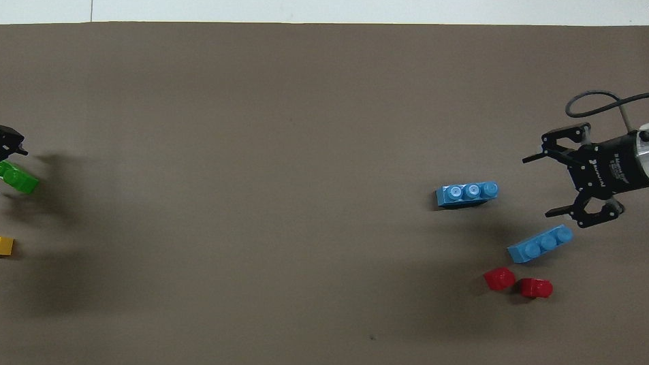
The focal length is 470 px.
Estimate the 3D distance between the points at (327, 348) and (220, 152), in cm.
41.0
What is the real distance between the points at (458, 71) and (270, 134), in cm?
37.8
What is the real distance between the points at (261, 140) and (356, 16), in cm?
30.8
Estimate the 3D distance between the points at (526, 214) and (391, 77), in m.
0.354
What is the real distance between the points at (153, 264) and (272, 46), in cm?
46.9
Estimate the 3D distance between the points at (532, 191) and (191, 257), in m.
0.639
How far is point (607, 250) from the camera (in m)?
0.849
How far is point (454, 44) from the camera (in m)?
0.892
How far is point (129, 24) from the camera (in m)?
0.893
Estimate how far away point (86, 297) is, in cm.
84.0
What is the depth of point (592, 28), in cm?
90.5
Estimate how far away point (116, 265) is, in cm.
84.6
